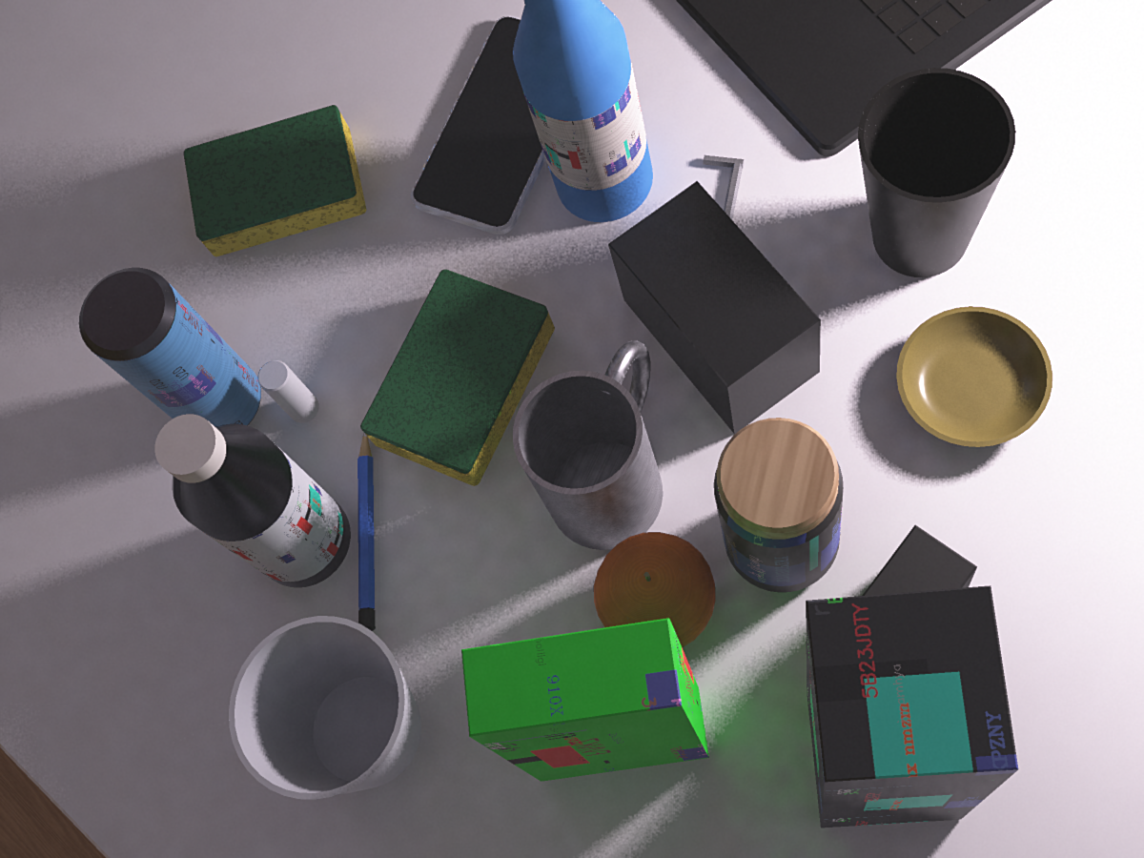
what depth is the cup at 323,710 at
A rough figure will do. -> Looks like 79 centimeters.
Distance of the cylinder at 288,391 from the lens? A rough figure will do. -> That's 82 centimeters.
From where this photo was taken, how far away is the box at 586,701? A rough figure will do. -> About 60 centimeters from the camera.
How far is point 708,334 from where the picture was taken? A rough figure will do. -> 76 centimeters from the camera.
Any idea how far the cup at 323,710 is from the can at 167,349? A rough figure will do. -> Around 21 centimeters, point to point.
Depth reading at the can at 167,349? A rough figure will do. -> 75 centimeters.
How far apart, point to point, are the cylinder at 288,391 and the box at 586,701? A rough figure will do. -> roughly 30 centimeters
